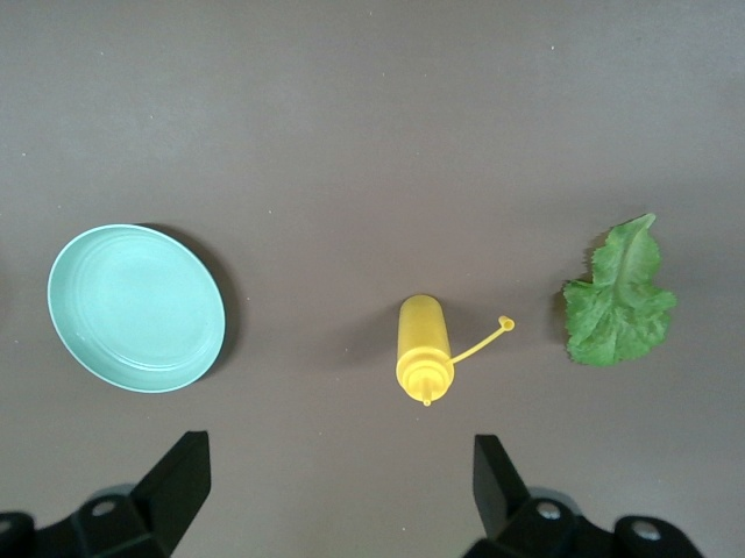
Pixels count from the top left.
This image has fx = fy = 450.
<question>In image pixel coordinates, with x growing rightward, does the leaf have a smaller x value than the yellow squeeze bottle at (425, 369)?</question>
<answer>No</answer>
<question>Which way, left or right in the camera view, would the yellow squeeze bottle at (425, 369) need to slide to close the horizontal gap with the leaf?</question>
<answer>Right</answer>
